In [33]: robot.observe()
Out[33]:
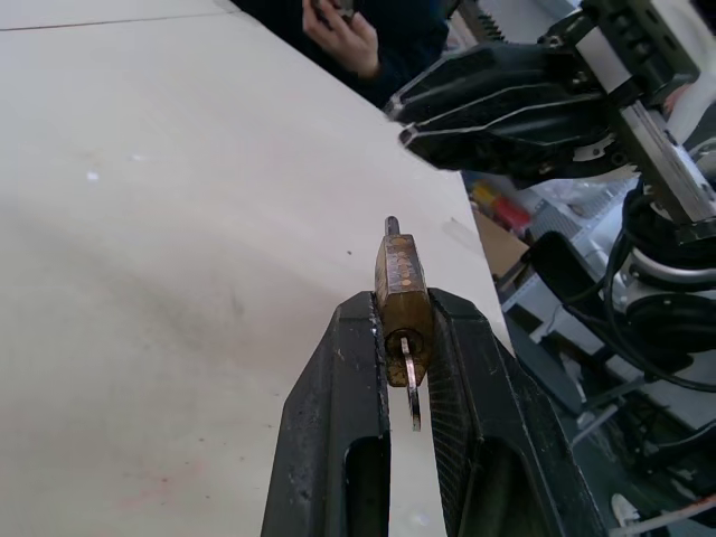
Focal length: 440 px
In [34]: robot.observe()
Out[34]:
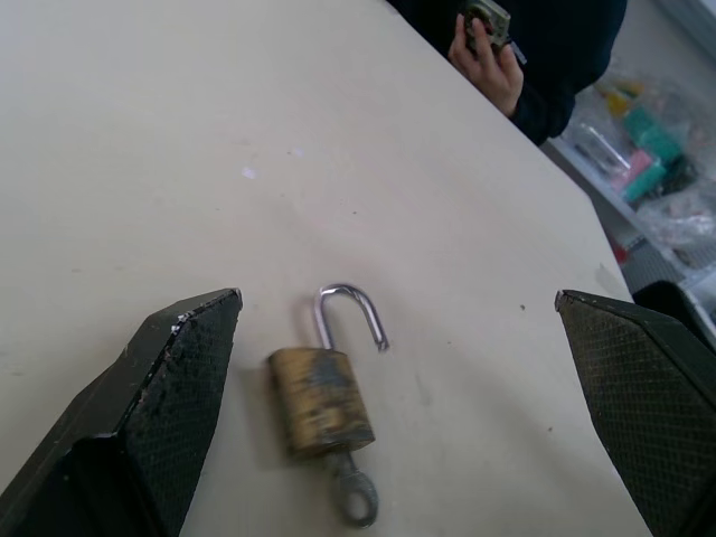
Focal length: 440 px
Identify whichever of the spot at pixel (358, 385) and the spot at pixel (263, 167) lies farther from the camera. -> That would be the spot at pixel (263, 167).
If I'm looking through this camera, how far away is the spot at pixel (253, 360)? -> Close to 4.2 inches.
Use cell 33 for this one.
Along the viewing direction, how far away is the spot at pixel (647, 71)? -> Close to 4.9 inches.
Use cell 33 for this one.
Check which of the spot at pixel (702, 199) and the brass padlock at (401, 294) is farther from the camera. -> Farther: the spot at pixel (702, 199)
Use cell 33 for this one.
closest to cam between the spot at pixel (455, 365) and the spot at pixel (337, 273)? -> The spot at pixel (455, 365) is closer to the camera.
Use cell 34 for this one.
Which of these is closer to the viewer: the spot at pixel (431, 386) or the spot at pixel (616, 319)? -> The spot at pixel (616, 319), by the look of it.
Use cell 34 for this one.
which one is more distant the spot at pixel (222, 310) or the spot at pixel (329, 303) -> I'd go with the spot at pixel (329, 303).
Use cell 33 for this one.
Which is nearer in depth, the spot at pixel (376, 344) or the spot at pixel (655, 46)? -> The spot at pixel (376, 344) is the nearer one.
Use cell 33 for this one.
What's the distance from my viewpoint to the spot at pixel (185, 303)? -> About 7.2 inches from the camera.
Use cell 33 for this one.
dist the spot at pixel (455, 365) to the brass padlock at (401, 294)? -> About 0.9 inches.
